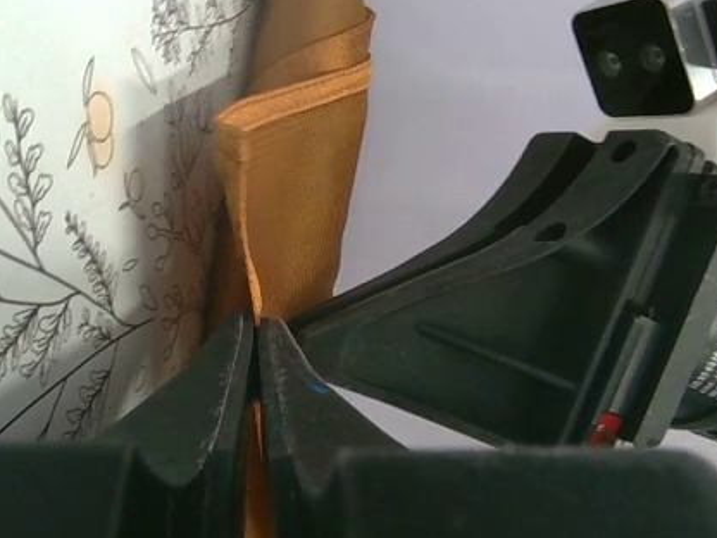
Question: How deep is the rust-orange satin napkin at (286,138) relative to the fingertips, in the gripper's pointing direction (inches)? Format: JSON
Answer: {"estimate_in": 1.8}

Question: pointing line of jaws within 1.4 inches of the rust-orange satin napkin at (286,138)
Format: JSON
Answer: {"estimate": true}

